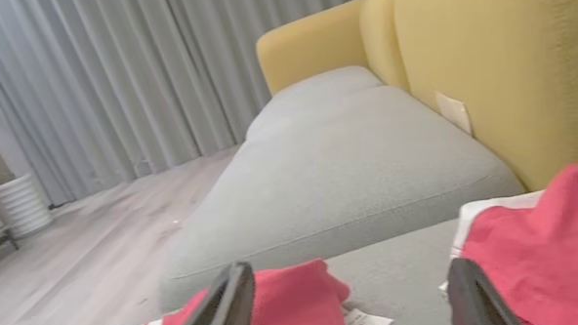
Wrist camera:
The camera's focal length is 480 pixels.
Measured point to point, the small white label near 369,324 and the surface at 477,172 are 41 cm apart.
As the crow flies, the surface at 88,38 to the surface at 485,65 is 363 cm.
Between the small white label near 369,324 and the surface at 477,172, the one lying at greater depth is the surface at 477,172.
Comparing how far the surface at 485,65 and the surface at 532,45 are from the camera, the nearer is the surface at 532,45.
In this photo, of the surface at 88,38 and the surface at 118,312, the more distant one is the surface at 88,38.
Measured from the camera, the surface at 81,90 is 393 cm away.
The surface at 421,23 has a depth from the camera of 117 cm.
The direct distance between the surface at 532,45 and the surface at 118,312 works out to 140 cm.
